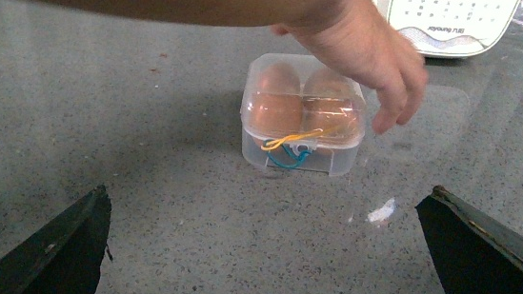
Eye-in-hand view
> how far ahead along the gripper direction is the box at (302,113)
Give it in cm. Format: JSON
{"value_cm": 19.0}
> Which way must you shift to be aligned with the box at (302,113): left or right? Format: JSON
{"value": "right"}
